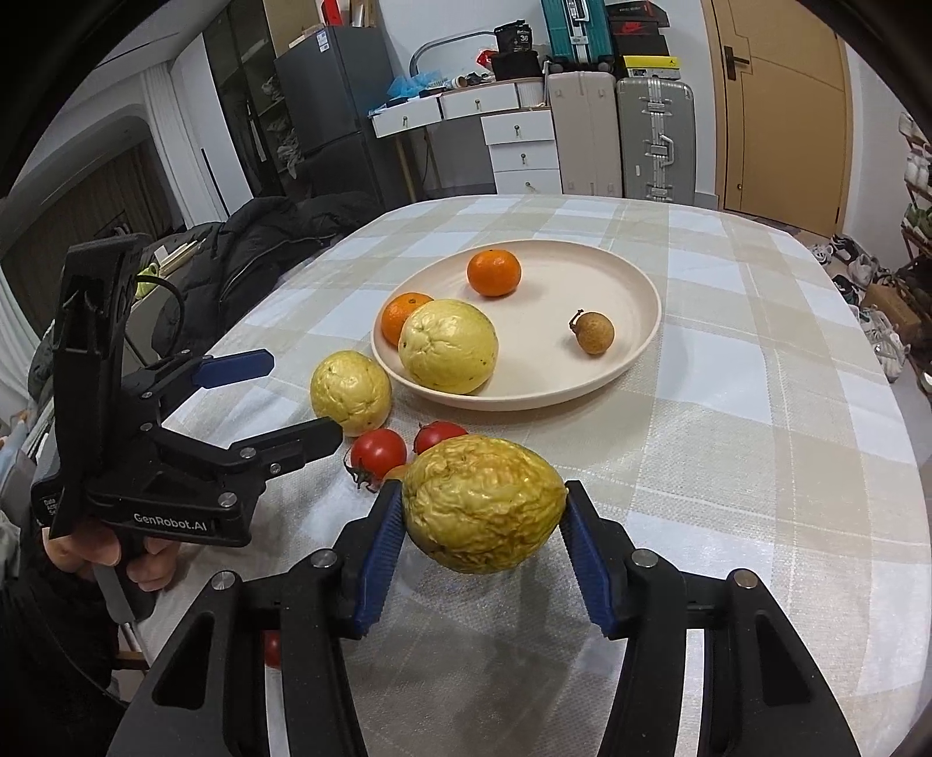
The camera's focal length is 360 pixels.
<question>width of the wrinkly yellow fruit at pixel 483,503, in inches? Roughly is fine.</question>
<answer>The wrinkly yellow fruit at pixel 483,503: about 2 in.</answer>
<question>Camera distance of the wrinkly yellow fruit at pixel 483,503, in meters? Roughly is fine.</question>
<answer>0.10 m.</answer>
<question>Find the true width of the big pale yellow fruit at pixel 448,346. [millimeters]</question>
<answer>Something like 54 mm.</answer>
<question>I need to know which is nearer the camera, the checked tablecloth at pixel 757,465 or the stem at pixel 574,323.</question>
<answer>Going with the checked tablecloth.</answer>
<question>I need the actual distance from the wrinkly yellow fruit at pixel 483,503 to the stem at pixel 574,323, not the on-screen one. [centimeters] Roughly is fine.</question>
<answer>15 cm</answer>
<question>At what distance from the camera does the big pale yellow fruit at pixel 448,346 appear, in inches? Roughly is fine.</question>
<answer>Estimated at 7 in.</answer>
